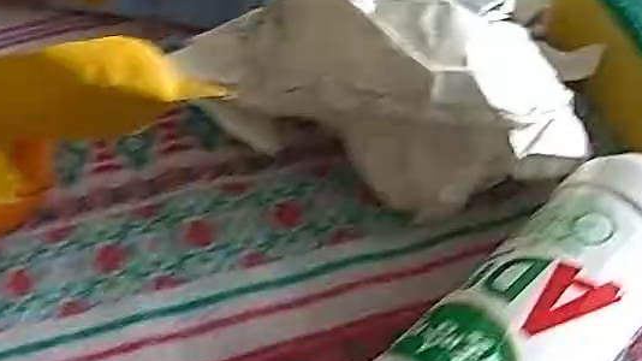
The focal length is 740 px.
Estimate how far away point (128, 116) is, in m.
0.14
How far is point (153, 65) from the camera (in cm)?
13.8
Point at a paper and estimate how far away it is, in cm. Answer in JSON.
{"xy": [441, 96], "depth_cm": 15.5}
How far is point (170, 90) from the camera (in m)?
0.14
